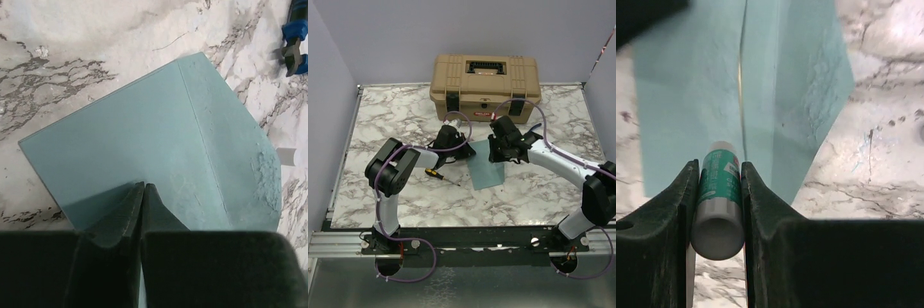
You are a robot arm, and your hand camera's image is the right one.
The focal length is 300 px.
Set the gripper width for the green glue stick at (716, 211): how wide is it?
about 0.7 inches

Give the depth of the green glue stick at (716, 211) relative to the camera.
about 4.0 inches

